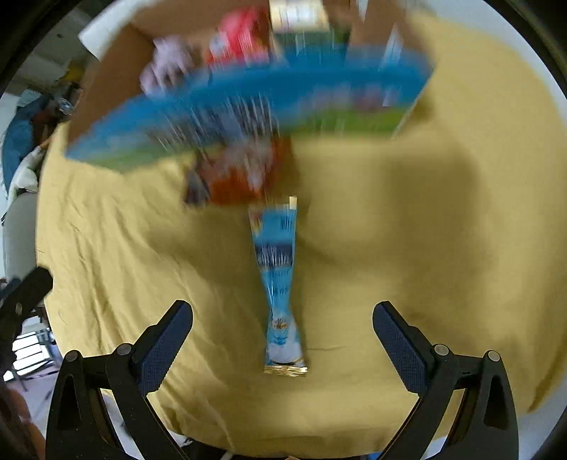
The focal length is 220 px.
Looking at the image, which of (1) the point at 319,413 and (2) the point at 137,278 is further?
(2) the point at 137,278

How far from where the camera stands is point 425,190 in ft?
0.55

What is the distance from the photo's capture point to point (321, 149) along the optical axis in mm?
187

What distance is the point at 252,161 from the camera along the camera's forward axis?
0.17 m

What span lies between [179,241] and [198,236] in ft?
0.09

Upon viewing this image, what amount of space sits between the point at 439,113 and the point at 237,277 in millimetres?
275

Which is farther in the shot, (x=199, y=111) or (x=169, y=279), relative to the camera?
(x=169, y=279)

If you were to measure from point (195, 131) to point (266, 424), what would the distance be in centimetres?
34.9

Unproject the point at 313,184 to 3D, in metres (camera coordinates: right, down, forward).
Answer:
(0.029, -0.050, 0.191)

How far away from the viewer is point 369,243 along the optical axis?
18.4 cm

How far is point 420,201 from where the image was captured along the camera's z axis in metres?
0.17

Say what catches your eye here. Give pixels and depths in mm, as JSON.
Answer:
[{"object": "long blue packet", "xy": [279, 283], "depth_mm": 183}, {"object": "box", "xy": [247, 99], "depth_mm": 117}, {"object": "orange snack bag", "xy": [241, 173], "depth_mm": 168}]

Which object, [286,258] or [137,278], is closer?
[286,258]

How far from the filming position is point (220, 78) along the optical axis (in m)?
0.09

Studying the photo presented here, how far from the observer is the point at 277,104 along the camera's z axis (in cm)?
12.7

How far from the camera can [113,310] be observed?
254 mm

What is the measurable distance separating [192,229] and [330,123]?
0.17 metres

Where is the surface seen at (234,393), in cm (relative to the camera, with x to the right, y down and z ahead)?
(-6.0, 19.3, 22.2)
